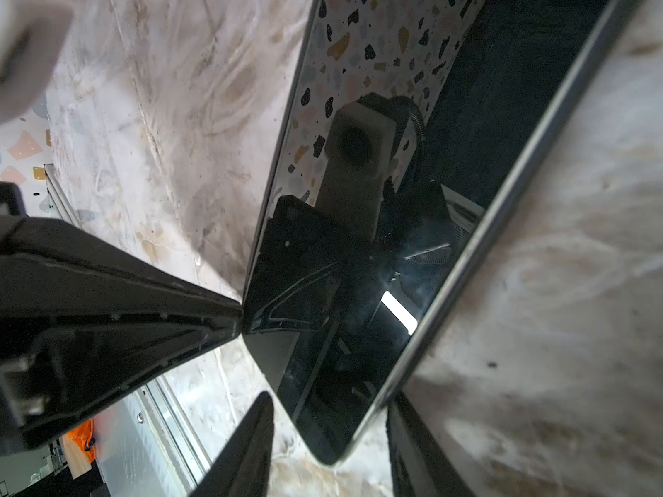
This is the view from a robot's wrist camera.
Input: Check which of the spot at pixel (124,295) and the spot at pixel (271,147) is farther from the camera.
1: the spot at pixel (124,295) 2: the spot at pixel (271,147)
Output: 2
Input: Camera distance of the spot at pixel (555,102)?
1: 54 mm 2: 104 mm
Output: 1
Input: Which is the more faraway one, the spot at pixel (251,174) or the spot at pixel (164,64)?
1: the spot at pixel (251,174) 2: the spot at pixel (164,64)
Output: 2
